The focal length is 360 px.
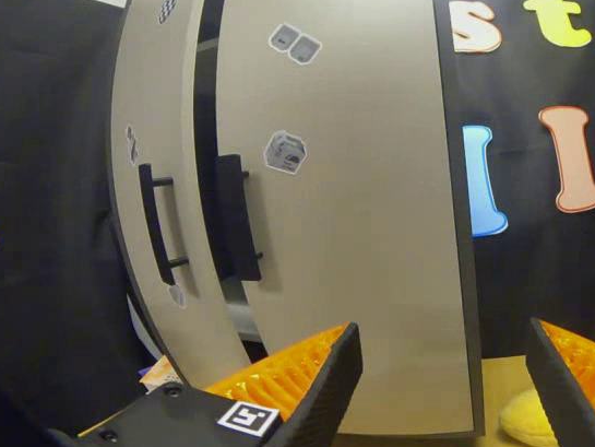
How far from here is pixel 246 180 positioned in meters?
0.366

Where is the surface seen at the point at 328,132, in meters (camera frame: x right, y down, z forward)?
(0.027, -0.098, 0.327)

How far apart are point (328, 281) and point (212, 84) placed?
0.271 m

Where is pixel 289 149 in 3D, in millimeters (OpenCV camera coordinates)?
(-10, -82, 343)

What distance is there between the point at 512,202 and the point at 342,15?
61.8 cm

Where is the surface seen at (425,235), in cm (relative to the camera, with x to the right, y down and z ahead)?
(12.4, 1.5, 32.4)

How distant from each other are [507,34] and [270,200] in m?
0.856

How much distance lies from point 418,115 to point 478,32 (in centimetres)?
70.9

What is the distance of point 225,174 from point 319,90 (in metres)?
0.132

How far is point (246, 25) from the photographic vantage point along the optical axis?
33.1 centimetres

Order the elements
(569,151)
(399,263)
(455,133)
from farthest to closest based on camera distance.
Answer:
(569,151) > (399,263) > (455,133)

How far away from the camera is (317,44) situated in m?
0.310

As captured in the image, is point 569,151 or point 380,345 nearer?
point 380,345

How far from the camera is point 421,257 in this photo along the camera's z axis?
1.084ft

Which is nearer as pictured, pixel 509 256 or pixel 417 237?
pixel 417 237

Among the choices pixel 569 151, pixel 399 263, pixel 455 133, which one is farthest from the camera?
pixel 569 151

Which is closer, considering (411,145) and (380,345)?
(411,145)

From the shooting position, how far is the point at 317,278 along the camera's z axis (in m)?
0.371

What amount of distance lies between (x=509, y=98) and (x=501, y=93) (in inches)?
1.00

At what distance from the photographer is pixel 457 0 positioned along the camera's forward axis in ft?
2.415

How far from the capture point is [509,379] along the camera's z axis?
65.8 cm

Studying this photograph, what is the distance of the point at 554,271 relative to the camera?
2.204 ft

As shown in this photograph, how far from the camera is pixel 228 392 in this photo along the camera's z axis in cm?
10.2
